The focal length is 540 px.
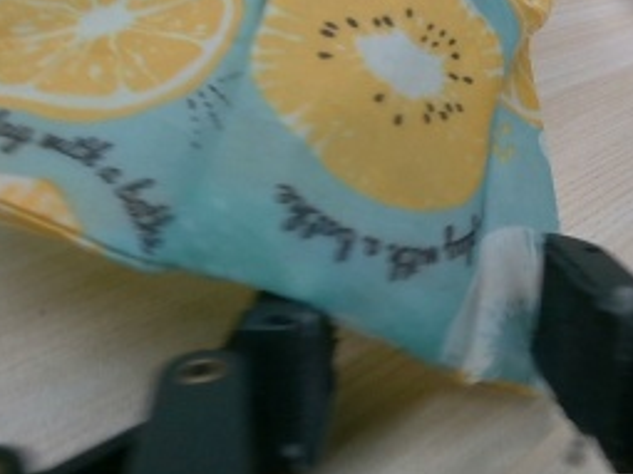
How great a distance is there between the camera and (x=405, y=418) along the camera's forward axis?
0.111 meters

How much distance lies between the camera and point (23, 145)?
0.083 meters

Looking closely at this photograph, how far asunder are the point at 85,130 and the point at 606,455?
0.295 feet

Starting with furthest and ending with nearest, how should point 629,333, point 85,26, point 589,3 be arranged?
1. point 589,3
2. point 85,26
3. point 629,333

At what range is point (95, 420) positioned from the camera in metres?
0.103

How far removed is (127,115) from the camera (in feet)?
0.283

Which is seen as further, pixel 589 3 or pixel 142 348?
pixel 589 3

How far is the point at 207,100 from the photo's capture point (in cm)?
8.7

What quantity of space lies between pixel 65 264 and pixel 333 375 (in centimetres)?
5.0

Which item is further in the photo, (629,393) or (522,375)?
(522,375)

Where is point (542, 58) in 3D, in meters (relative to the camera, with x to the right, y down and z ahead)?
(0.087, -0.069, 0.197)

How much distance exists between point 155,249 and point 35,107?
3.0 centimetres

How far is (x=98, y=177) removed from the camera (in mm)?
81

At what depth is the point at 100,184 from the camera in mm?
81

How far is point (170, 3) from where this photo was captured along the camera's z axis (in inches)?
3.78

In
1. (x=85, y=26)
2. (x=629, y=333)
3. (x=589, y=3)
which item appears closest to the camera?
(x=629, y=333)

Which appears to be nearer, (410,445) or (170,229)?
(170,229)

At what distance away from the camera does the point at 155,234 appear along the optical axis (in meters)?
0.079

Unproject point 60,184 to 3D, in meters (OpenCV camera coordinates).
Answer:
(-0.035, -0.007, 0.081)

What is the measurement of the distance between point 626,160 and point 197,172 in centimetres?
15.3

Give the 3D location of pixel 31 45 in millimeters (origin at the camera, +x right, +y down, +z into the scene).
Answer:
(-45, -30, 93)

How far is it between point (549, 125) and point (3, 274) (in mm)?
159
